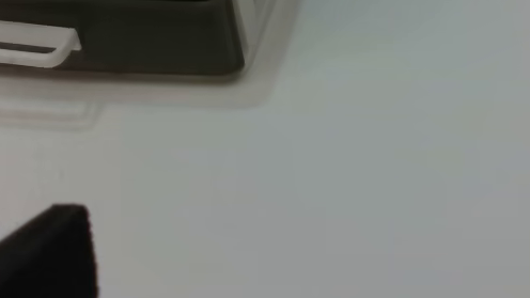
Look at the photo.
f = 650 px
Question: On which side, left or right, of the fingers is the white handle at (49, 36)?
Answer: Left

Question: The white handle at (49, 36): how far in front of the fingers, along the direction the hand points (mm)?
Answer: 369 mm

